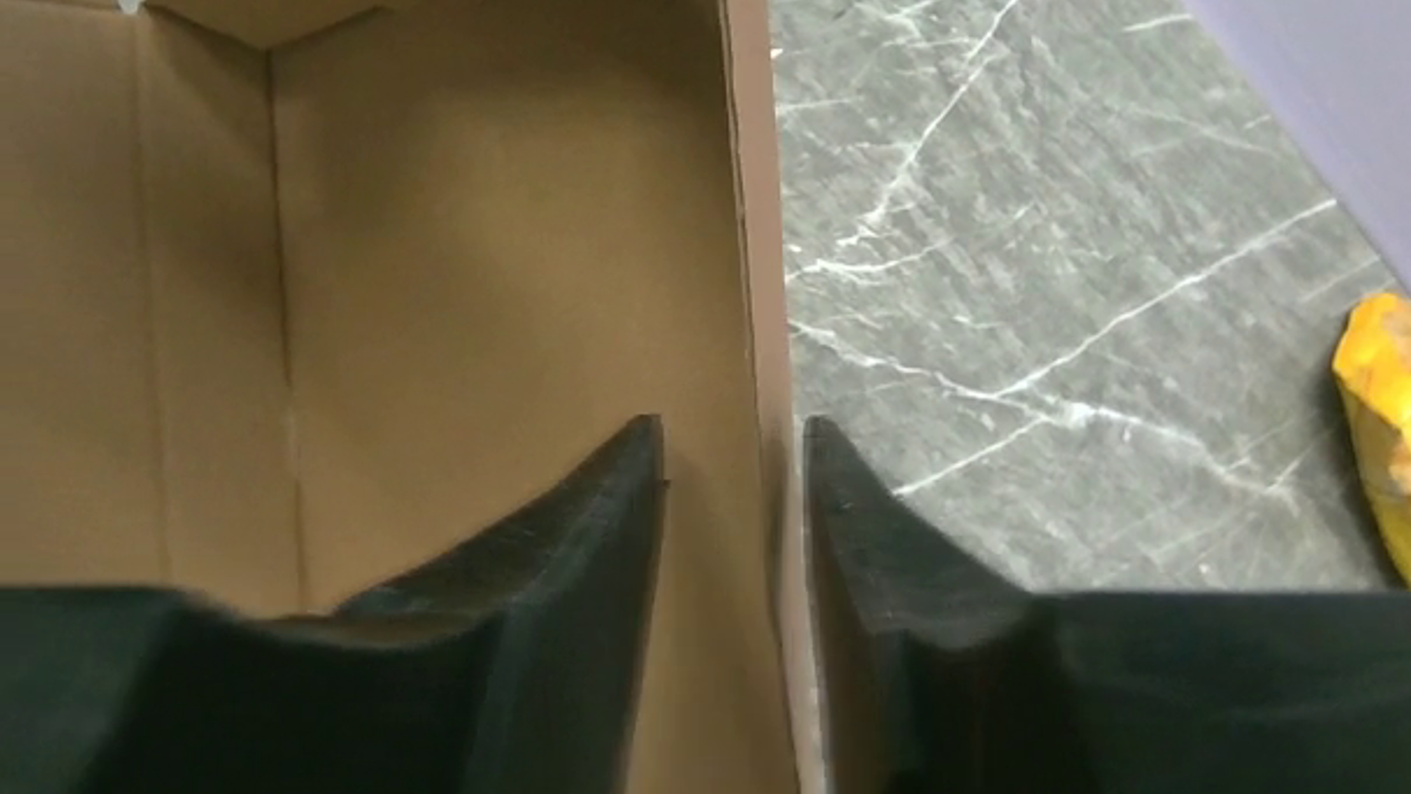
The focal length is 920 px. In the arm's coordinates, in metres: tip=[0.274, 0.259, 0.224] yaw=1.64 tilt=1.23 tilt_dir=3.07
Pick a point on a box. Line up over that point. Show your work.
Box: at (355, 250)
Spot straight below the gripper: (729, 439)
Error right in the picture: about -0.067 m
Error up in the picture: about 0.051 m
Picture right, in the arm's axes = (cos(yaw), sin(yaw)) = (cos(1.64), sin(1.64)) = (-0.069, 0.998)
Picture up, in the arm's axes = (-sin(yaw), cos(yaw)) = (-0.998, -0.069)
Move = error right * picture right + error up * picture up = -0.067 * (-0.069, 0.998) + 0.051 * (-0.998, -0.069) = (-0.046, -0.070) m
New position = tip + move = (0.274, 0.259) + (-0.046, -0.070) = (0.228, 0.189) m
Distance to move = sqrt((-0.046)^2 + (-0.070)^2) = 0.084 m
Lined up to begin with (within 0.02 m)? 0.084 >= 0.02, so no
